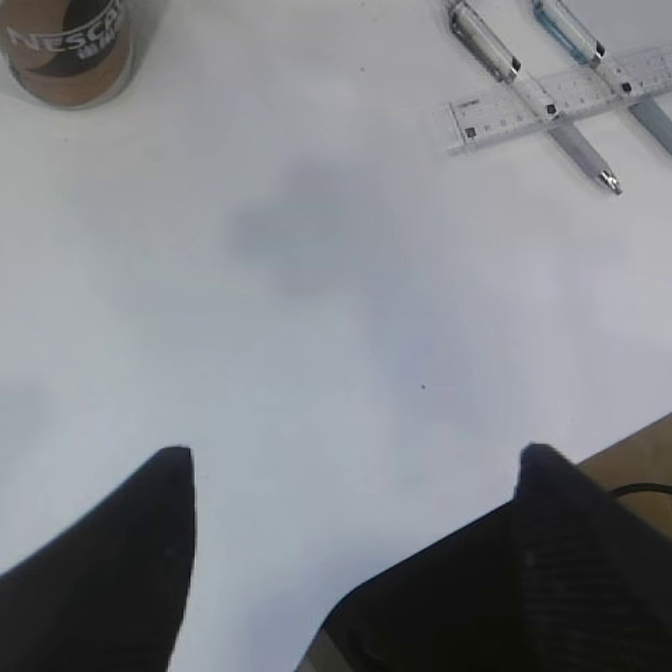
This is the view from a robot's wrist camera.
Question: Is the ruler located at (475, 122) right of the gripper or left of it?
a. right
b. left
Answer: a

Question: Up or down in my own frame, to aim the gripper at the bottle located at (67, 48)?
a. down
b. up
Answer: b

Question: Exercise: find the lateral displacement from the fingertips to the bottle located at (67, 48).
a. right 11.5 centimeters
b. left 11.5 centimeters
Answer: b

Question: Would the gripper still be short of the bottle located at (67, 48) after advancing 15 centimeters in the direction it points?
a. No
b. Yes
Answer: b

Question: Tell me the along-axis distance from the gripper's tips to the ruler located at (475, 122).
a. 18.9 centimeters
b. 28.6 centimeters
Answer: b

